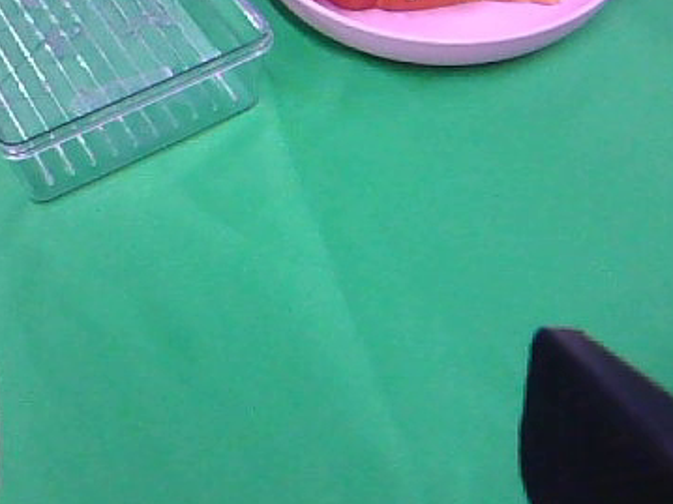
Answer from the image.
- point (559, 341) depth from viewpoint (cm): 12
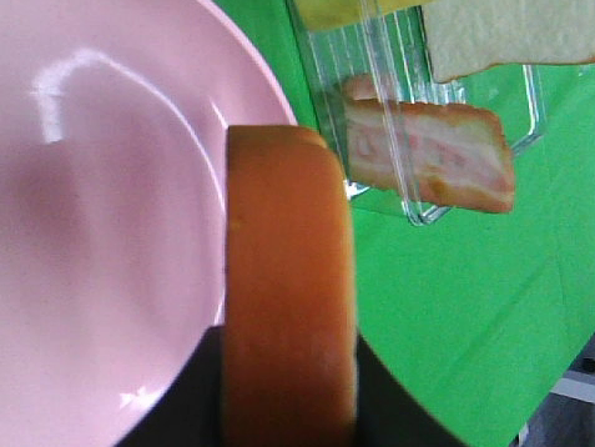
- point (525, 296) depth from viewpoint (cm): 47
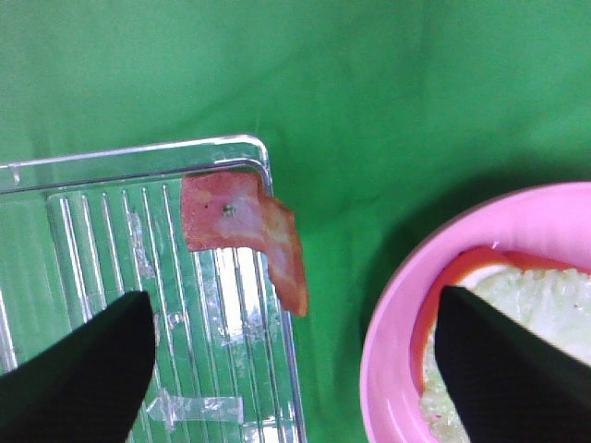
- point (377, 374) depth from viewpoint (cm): 24
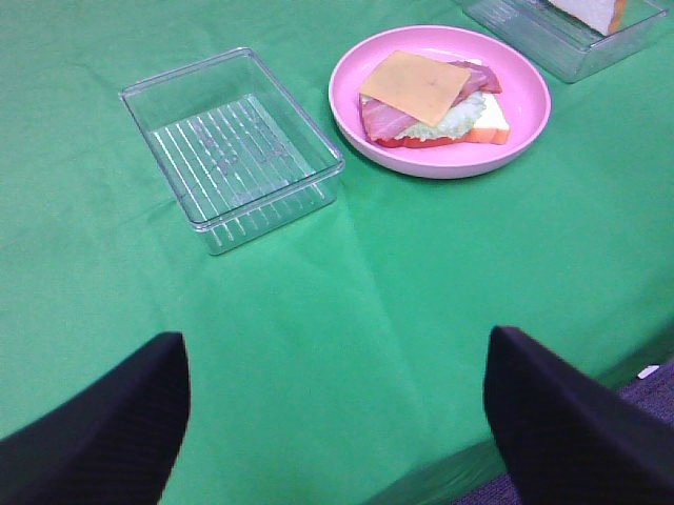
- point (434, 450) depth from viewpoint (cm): 34
